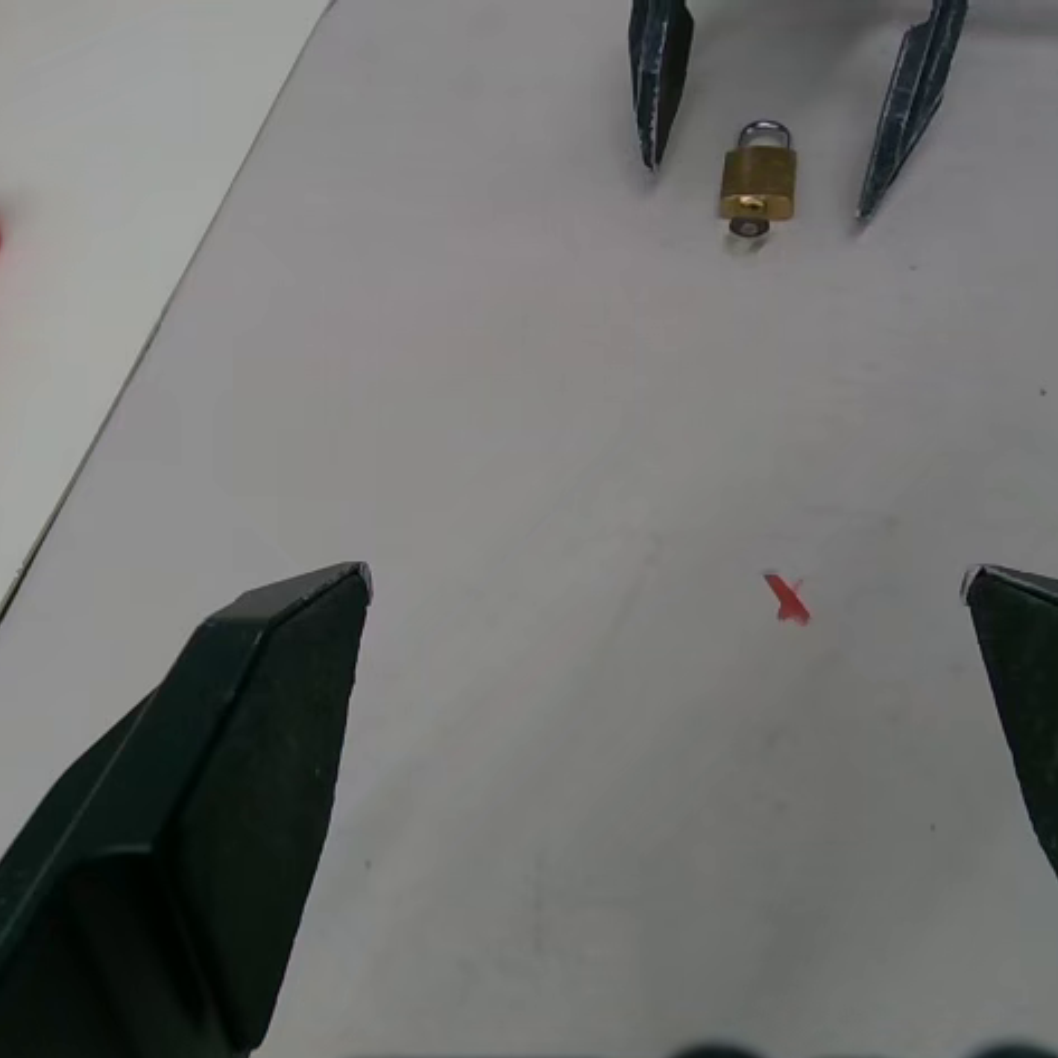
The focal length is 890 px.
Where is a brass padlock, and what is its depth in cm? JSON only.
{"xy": [757, 189], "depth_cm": 26.7}
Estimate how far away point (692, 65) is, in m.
0.312
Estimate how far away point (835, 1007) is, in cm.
17.1
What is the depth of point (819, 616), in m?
0.214
